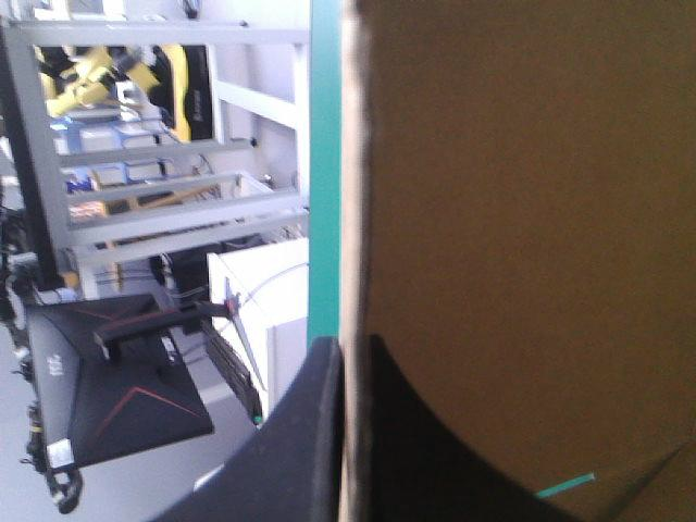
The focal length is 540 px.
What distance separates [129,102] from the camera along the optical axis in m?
3.30

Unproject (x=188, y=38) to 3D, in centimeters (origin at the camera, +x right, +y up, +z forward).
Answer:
(-47.0, 59.5, 164.4)

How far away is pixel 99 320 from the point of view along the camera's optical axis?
1371mm

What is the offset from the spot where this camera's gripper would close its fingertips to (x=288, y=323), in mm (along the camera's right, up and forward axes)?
(-151, -212, 1340)

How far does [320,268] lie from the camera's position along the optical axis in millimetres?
624

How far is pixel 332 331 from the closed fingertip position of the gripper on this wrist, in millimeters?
510

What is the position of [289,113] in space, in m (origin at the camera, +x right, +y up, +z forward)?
(-0.217, 0.488, 2.173)

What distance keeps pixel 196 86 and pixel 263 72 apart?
1.739 feet

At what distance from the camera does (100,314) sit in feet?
4.54

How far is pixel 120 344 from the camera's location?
51.77 inches

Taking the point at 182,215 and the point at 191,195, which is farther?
the point at 191,195

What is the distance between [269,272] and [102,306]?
1.610 feet

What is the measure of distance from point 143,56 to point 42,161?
60.60 inches

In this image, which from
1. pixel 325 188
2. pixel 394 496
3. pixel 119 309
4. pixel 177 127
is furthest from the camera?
pixel 177 127

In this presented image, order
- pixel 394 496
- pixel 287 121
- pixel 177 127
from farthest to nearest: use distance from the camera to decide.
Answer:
pixel 177 127
pixel 287 121
pixel 394 496

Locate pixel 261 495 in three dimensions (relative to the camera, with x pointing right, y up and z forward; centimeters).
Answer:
(-1.0, -3.0, 6.3)

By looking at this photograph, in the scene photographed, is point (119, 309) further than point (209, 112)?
No

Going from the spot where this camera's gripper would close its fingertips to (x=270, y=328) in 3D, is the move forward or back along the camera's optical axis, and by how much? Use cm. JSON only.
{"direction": "forward", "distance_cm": 131.4}

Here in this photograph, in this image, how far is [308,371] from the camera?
9.8cm

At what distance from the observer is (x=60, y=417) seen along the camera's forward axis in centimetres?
116.0

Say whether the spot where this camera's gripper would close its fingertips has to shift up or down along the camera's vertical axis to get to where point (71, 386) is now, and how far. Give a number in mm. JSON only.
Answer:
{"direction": "down", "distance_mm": 310}

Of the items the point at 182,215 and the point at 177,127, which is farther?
the point at 177,127

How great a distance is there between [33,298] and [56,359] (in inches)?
10.05

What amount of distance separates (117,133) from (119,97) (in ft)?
0.83

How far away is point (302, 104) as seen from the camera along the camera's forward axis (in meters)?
2.07

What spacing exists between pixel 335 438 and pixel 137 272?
8.415 ft

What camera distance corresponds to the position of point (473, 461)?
7.1 cm
